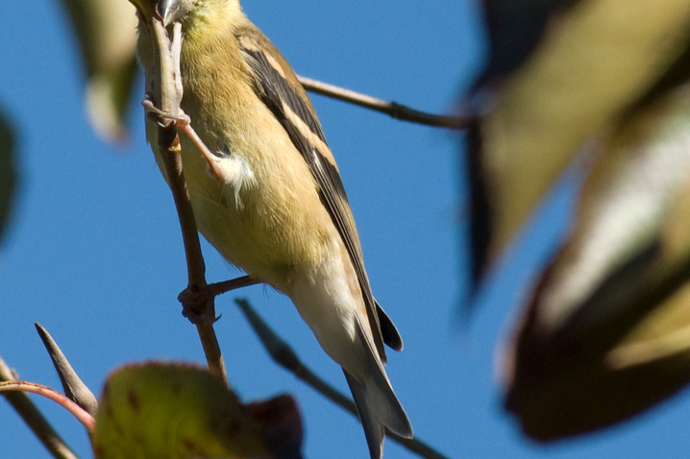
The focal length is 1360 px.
Can you estimate how far the point at 149,388 is from the blurred foreground leaf at pixel 188,422?
Answer:
1.2 centimetres
The point at 149,388 is how far from the camera?
Answer:
30.9 centimetres
Tell me how far it is between the point at 639,29 and the point at 531,86.
Answer:
2.4 centimetres
Work out how far the point at 639,29 is from the camera's viewpoint.
Answer:
25.5 centimetres
Tell me how far into the scene the blurred foreground leaf at pixel 188,422 sits, measured from the camera.
Answer:
30.6 centimetres
Determine whether the point at 592,110 is positioned at a distance of less than 15 centimetres from the camera. True or false?
Answer:
False
What is the depth value of the point at 531,86?
Answer:
25.2 centimetres
